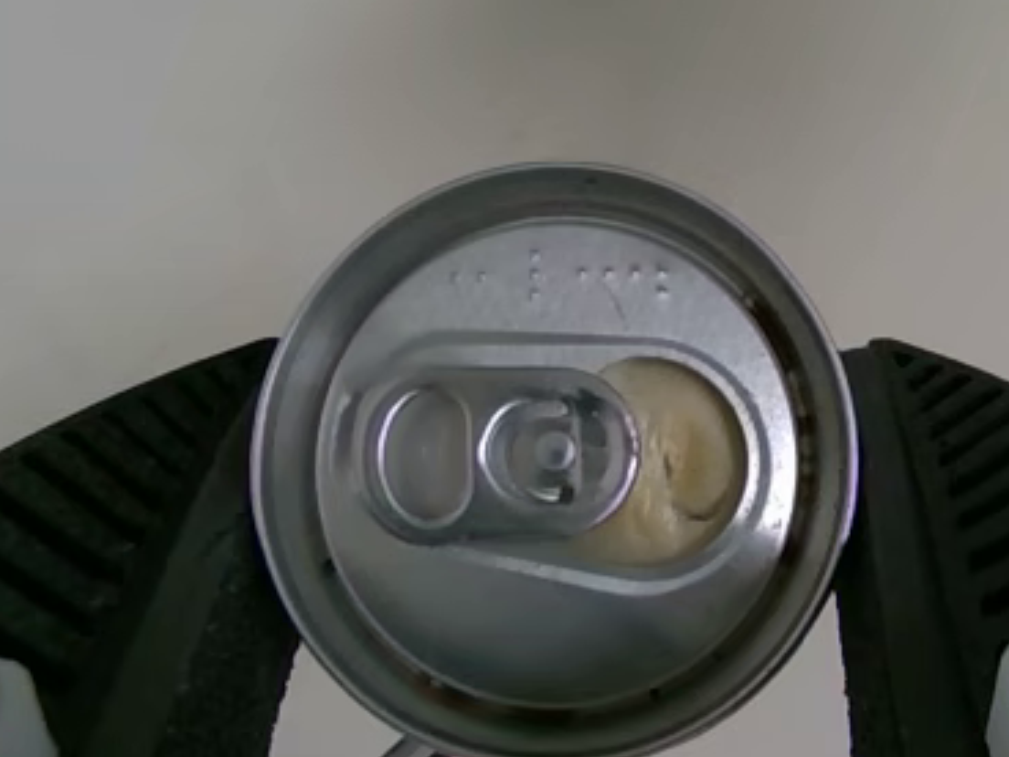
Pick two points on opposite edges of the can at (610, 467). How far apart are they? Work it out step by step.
Real span ≈ 5.6 cm
Opposite edges: (253, 467), (854, 467)
Span in the image = 854 − 253 = 601 px
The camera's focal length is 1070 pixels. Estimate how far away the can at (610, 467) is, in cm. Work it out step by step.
Distance = focal length × real span / span in the image = 1070 × 5.6 / 601 = 10.0 cm
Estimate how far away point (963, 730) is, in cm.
7.4
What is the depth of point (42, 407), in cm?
28.2
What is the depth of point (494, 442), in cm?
9.5
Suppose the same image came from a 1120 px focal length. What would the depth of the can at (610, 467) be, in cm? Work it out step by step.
Distance = focal length × real span / span in the image = 1120 × 5.6 / 601 = 10.4 cm
